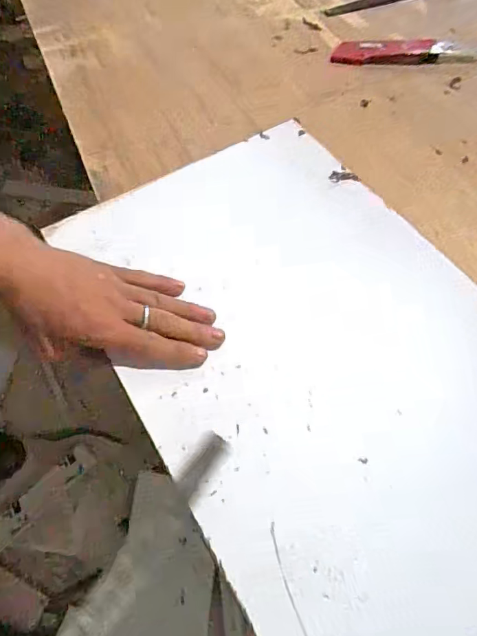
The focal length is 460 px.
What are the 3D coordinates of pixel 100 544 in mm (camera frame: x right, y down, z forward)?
(-295, 465, 993)

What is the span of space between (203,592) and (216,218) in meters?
0.805

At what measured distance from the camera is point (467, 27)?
618mm

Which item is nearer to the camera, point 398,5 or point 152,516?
point 398,5

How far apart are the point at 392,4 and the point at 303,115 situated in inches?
10.91

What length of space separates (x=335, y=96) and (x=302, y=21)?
167 millimetres

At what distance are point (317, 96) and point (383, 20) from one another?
18.7cm

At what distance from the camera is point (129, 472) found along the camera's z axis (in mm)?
1066

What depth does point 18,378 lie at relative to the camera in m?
1.119

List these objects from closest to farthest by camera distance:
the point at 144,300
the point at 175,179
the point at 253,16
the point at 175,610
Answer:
the point at 144,300, the point at 175,179, the point at 253,16, the point at 175,610

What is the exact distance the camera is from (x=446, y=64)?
58.4 centimetres

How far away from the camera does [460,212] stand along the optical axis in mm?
503

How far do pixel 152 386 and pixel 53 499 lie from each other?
816mm

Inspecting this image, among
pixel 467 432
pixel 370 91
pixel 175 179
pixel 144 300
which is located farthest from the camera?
pixel 467 432

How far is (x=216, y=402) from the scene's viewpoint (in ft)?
1.203

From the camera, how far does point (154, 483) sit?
41.67 inches

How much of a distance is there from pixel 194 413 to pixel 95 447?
32.14 inches

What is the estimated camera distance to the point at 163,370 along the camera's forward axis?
0.372m

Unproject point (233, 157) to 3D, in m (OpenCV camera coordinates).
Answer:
(-0.006, -0.172, 0.472)

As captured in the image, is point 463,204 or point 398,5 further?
point 398,5

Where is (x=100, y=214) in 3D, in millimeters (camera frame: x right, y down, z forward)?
(-135, -101, 422)

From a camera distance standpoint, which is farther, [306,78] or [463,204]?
[306,78]

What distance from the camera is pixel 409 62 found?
581 mm
